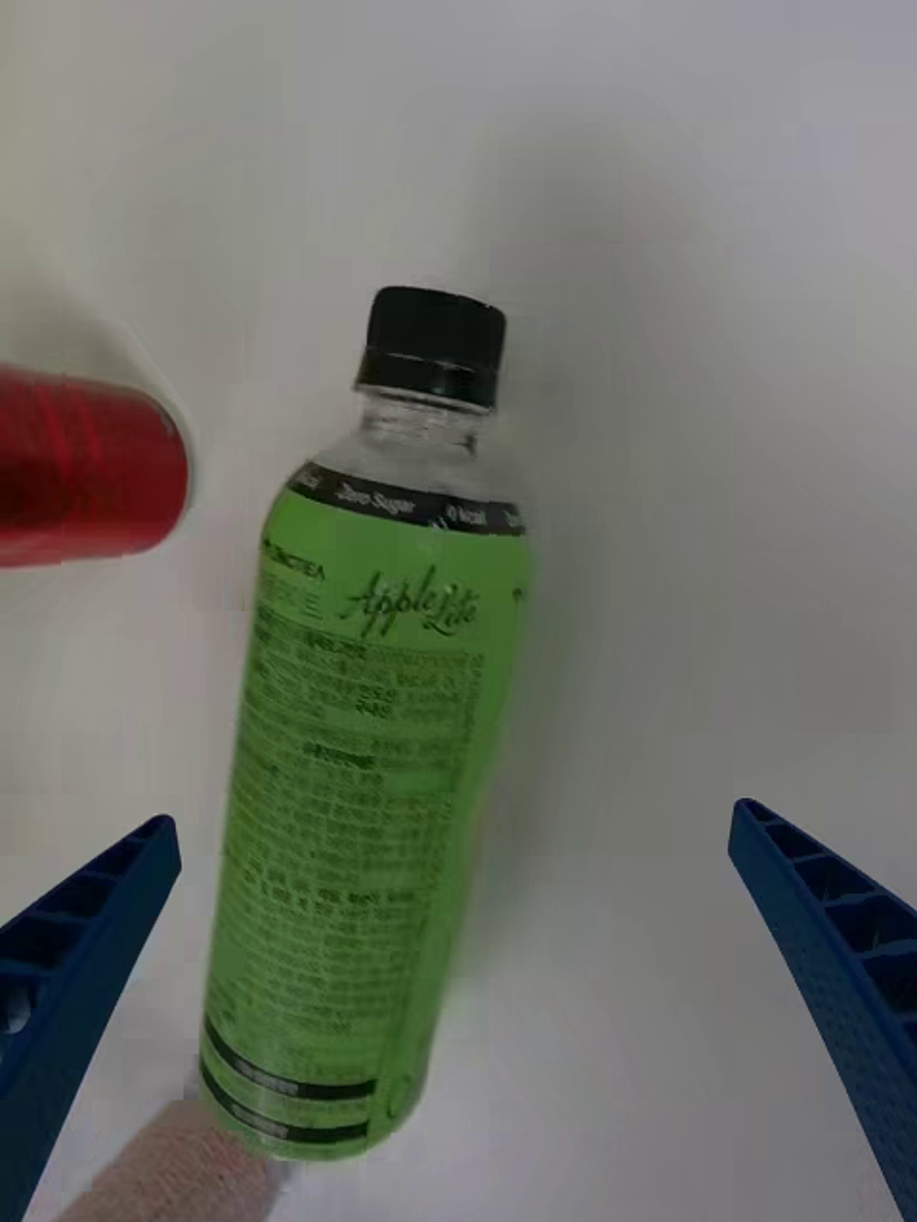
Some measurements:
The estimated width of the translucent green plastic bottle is 6 cm.
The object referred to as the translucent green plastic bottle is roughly 20 cm long.
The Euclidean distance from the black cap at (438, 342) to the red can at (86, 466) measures 10 cm.
